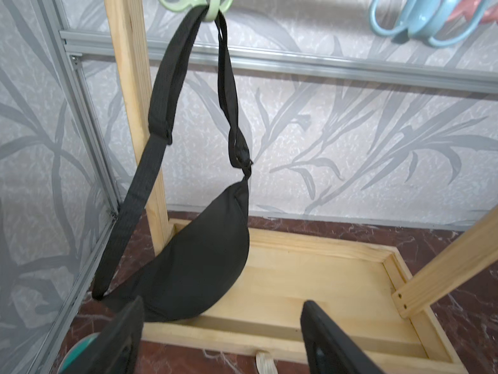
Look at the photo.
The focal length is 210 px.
**How far ahead of your fingertips is the black bag at (186, 279), counting only the way the gripper faces in m?**
0.212 metres.

**On which side, left or right, of the fingers is the black bag at (186, 279)?**
From what I can see, left.

